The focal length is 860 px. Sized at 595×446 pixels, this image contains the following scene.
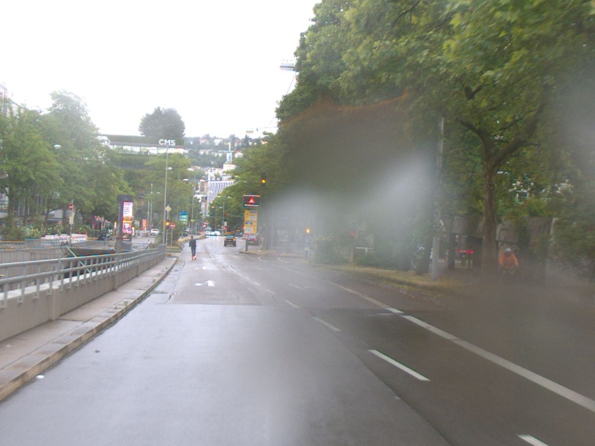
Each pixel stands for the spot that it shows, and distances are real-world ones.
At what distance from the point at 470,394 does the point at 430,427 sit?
6.07 ft

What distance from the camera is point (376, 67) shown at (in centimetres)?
1884

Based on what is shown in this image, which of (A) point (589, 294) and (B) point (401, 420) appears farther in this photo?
(A) point (589, 294)

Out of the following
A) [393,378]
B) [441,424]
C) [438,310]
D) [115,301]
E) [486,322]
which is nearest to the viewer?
[441,424]

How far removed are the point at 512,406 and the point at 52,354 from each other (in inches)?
223

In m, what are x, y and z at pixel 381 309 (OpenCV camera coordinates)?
(2.13, 2.08, 21.72)

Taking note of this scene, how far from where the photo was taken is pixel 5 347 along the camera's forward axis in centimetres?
1081

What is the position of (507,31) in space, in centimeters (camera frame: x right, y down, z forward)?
(311, -269, 1286)

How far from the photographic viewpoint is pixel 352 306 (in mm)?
22647

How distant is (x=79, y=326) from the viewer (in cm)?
1424

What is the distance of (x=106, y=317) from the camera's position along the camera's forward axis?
16.2 meters

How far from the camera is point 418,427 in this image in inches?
291

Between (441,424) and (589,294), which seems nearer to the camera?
(441,424)

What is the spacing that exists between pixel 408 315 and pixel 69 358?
1041cm

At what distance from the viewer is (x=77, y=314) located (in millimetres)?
16337

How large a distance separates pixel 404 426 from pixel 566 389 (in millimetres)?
3254

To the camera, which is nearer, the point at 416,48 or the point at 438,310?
the point at 416,48

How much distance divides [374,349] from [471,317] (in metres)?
7.82

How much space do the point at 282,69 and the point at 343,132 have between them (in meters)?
3.42

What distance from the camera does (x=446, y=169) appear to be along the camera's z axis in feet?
120

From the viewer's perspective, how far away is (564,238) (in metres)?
19.2

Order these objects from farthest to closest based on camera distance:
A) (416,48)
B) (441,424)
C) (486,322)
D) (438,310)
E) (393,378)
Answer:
(438,310)
(486,322)
(416,48)
(393,378)
(441,424)

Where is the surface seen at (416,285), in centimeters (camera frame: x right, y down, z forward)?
(456, 231, 3316)
